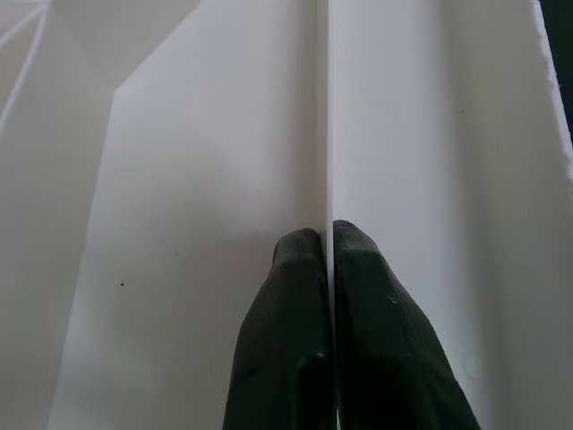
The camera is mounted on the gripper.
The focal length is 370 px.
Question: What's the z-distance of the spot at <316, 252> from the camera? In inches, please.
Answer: The camera is 2.8 in from the spot at <316, 252>.

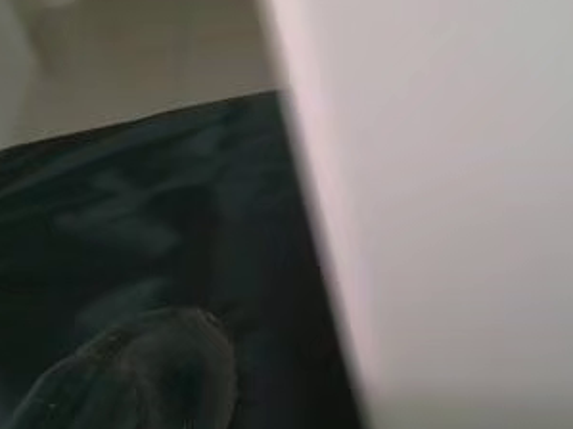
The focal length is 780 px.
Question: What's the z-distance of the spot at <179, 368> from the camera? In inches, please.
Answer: The camera is 3.4 in from the spot at <179, 368>.

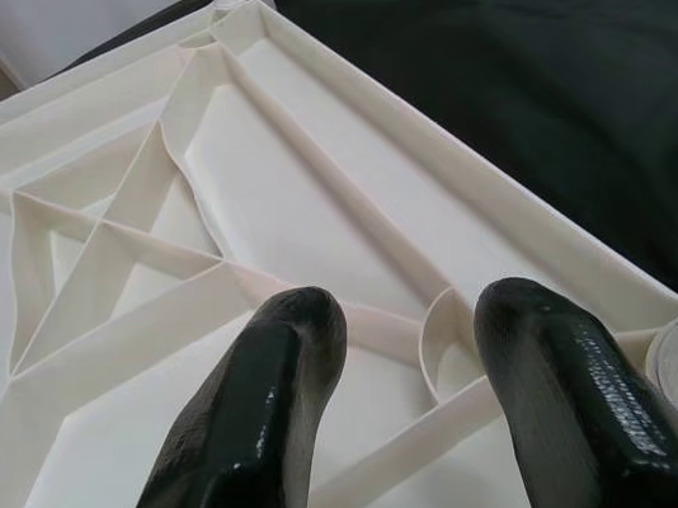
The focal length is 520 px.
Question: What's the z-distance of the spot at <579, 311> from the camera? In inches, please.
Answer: The camera is 2.9 in from the spot at <579, 311>.

